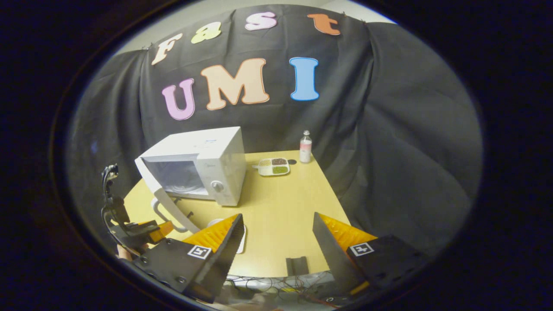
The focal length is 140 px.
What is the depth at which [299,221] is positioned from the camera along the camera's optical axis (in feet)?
1.41

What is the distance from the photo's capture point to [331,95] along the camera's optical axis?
0.68m

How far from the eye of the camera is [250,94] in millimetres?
677

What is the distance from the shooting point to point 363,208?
0.78 metres

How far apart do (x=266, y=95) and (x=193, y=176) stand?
0.63m

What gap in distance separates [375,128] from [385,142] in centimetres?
12.2

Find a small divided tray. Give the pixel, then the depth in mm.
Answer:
(274,166), 736 mm

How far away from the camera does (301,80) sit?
25.15 inches

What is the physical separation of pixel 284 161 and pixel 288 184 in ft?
0.64

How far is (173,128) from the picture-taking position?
792mm

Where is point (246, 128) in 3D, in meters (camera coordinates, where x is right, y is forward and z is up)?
(-0.179, 0.794, 0.209)

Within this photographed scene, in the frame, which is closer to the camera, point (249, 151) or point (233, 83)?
point (233, 83)

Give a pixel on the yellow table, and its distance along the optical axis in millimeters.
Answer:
(284, 202), 520 millimeters

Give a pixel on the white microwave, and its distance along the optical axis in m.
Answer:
[202, 166], 0.402 m

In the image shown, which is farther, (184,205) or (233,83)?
(233,83)

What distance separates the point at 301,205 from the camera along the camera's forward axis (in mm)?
498

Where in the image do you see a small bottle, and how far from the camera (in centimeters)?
(305,147), 70.2 centimeters

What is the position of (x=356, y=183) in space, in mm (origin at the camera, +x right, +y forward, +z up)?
(596, 885, -207)

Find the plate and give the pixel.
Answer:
(242, 237)

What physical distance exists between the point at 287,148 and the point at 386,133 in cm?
63.0

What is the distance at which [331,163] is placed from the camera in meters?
0.96

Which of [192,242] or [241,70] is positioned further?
[241,70]
